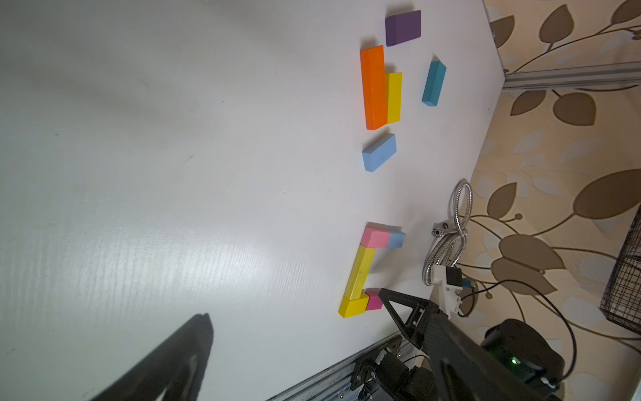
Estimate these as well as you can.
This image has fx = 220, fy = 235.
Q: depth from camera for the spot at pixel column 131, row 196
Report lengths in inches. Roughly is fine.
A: Its depth is about 6in.
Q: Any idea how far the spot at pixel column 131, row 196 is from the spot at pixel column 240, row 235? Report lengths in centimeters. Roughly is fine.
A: Just about 9cm.
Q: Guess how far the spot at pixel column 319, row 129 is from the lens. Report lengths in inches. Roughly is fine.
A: Around 10in.
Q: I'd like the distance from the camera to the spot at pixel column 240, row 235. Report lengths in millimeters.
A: I'd estimate 229mm.
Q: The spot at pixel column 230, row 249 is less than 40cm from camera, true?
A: yes
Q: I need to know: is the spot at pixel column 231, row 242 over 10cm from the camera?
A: yes
